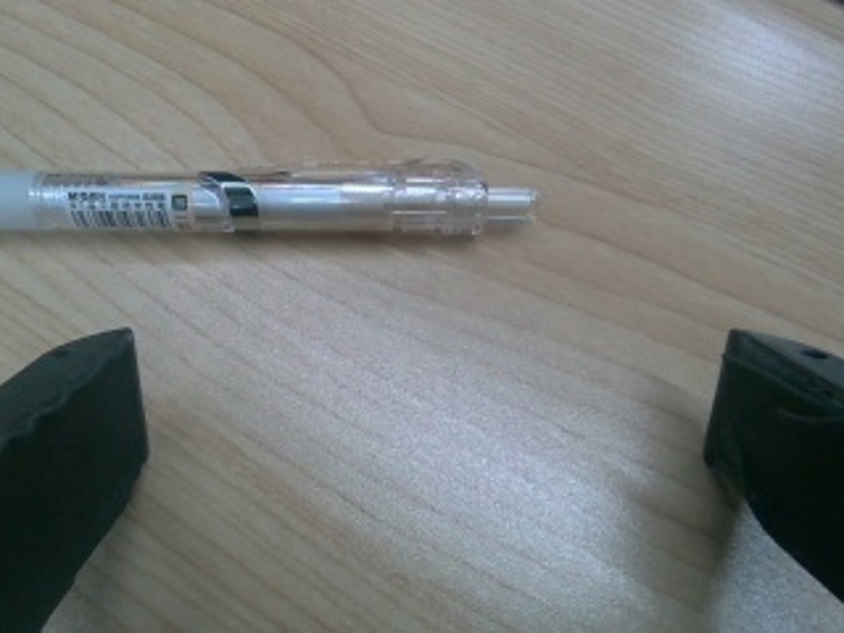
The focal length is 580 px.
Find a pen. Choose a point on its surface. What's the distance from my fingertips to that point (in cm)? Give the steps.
Where the fingertips would meet: pixel (418, 349), depth ≈ 11.2 cm
Pen: pixel (415, 196), depth ≈ 11.0 cm
Ahead = object depth - fingertip depth = 11.0 - 11.2 = -0.2 cm
Right of the fingertips ≈ -0.1 cm
Down from the fingertips ≈ -2.9 cm
Distance = √(ahead² + right² + down²) = √((-0.2)² + (-0.1)² + (-2.9)²) = 2.9 cm
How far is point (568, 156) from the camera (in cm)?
12.5
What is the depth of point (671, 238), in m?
0.12
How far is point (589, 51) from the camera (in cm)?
14.0
